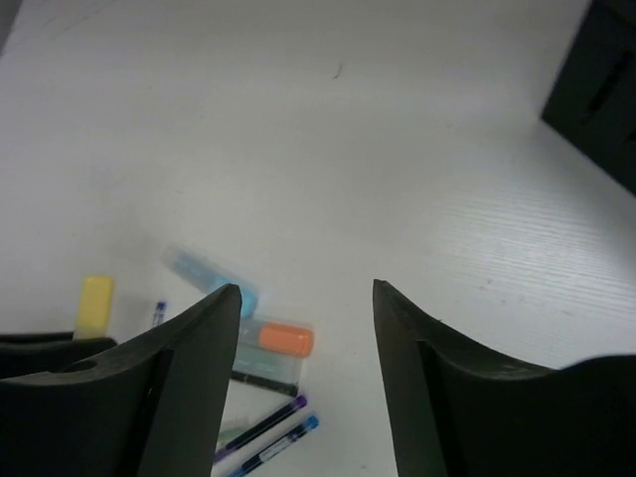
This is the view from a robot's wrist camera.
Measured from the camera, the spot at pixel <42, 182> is 491 millimeters away.
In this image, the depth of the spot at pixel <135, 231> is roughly 428 millimeters.
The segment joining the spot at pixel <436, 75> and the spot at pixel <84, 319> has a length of 367 millimeters.
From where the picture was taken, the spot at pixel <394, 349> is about 110 millimeters away.
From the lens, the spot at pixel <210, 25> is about 453 millimeters away.
